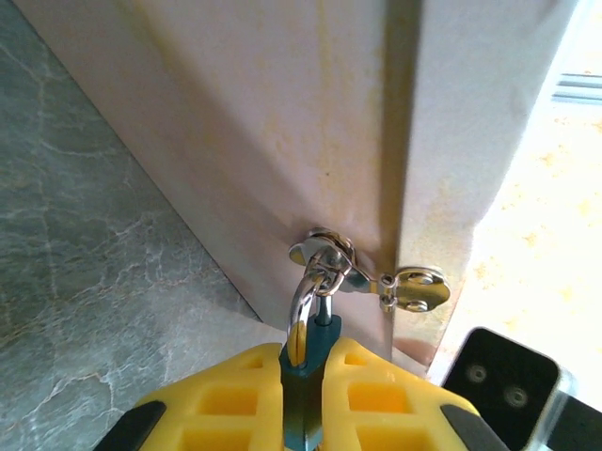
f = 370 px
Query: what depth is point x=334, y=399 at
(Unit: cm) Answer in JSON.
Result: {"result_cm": 6.5}
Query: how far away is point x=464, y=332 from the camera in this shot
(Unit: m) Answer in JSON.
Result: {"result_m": 0.606}
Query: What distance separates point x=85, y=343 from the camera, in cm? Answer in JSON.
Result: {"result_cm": 9.7}
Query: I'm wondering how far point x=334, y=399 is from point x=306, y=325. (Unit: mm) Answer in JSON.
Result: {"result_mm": 23}
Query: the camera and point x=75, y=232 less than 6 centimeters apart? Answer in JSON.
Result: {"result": false}
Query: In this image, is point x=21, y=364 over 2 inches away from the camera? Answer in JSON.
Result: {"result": true}
